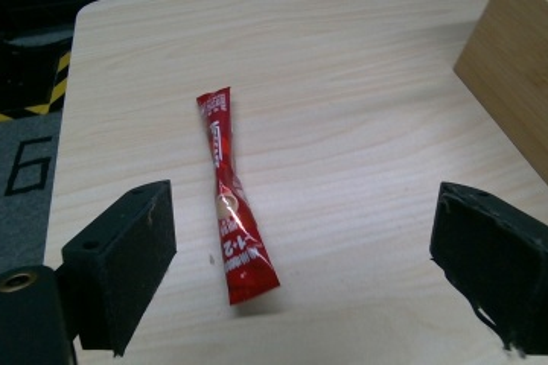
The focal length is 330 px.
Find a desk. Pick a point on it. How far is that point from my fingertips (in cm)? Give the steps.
Where the fingertips would meet: at (302, 204), depth ≈ 11.4 cm
Desk: at (347, 92), depth ≈ 25.0 cm
Forward = object depth − fingertip depth = 25.0 − 11.4 = 13.6 cm
Right of the fingertips ≈ 4.6 cm
Down from the fingertips ≈ -7.6 cm
Straight-line distance = √(forward² + right² + down²) = √(13.6² + 4.6² + (-7.6)²) = 16.2 cm
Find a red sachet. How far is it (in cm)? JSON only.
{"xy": [232, 199], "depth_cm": 17.9}
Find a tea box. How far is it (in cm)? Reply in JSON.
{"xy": [538, 99], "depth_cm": 19.6}
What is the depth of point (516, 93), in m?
0.209
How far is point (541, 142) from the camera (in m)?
0.199
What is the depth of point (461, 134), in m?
0.224
